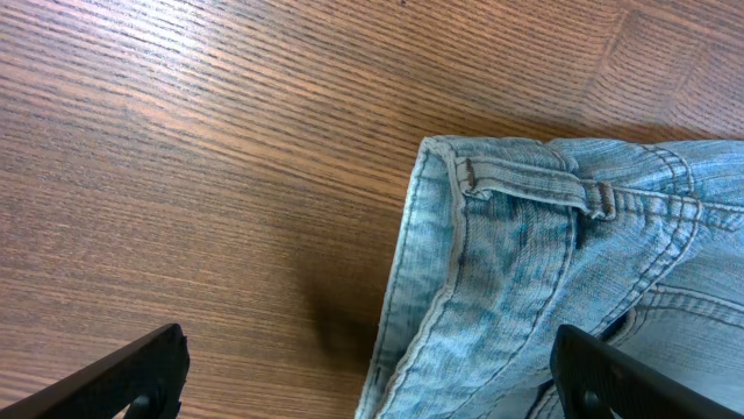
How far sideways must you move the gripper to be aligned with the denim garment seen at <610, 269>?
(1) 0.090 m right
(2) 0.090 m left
1
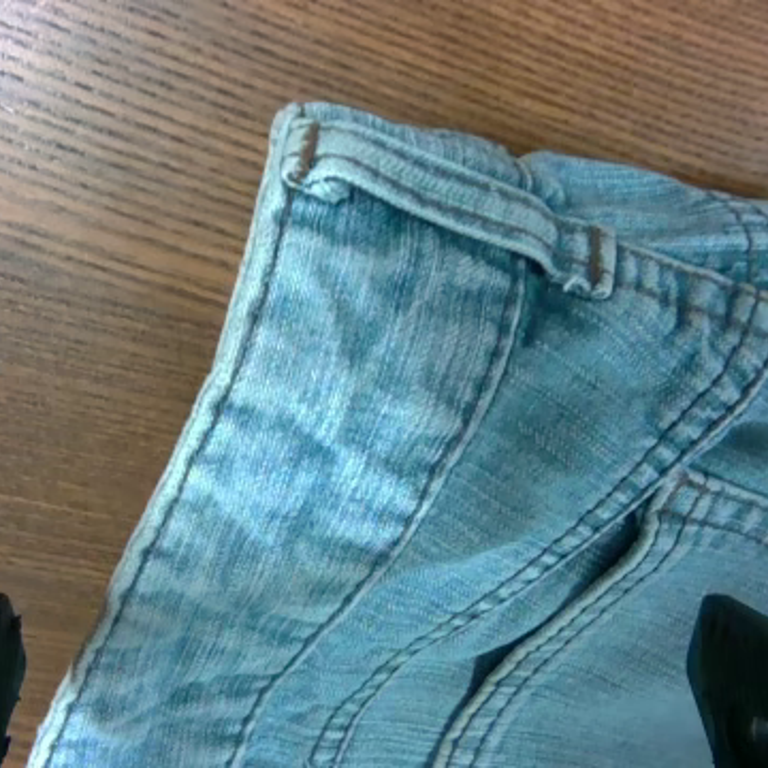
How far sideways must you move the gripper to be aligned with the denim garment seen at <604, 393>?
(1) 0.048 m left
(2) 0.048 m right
2
